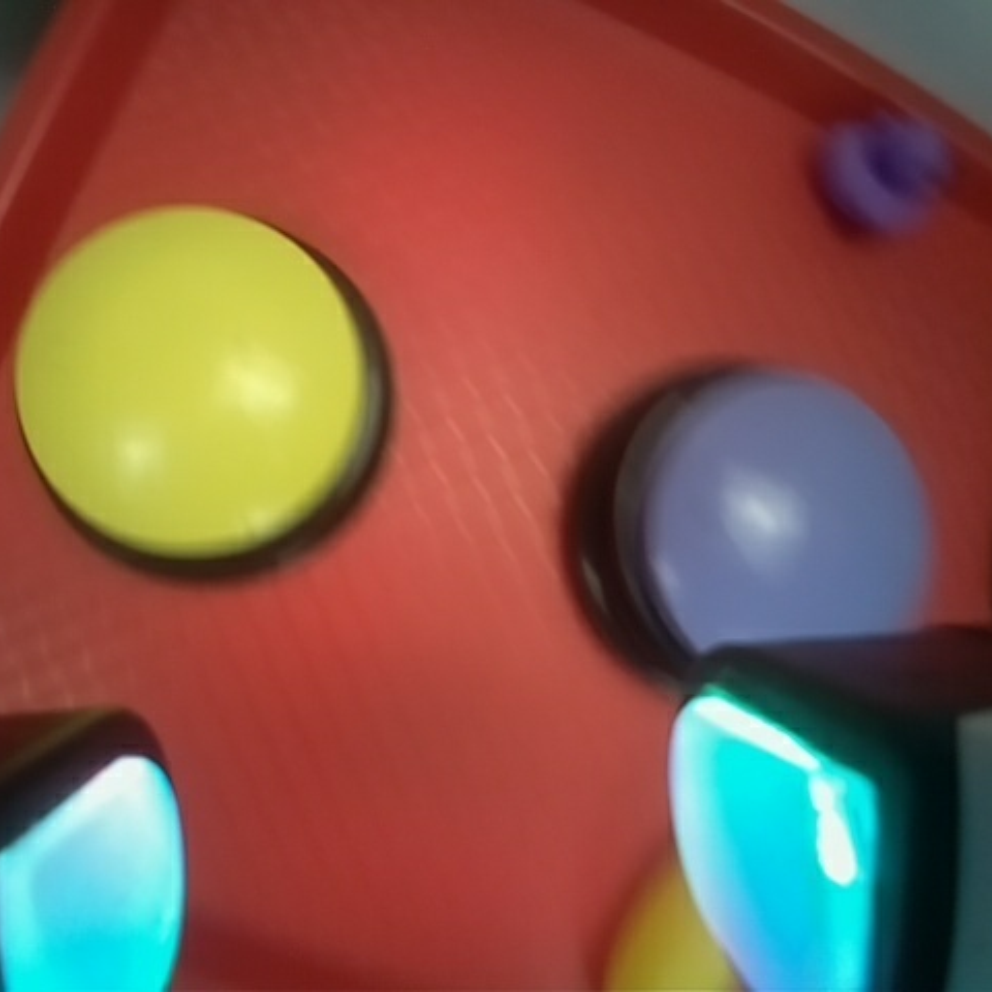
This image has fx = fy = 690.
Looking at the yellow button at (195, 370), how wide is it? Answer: 2.8 inches
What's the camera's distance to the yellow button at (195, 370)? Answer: 5.2 inches
